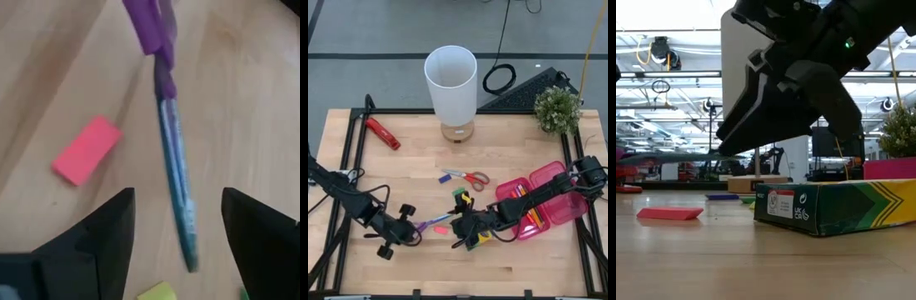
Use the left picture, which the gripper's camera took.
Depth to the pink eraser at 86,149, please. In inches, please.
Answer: Somewhere near 6.2 inches.
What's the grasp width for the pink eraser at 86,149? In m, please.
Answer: It measures about 0.020 metres.
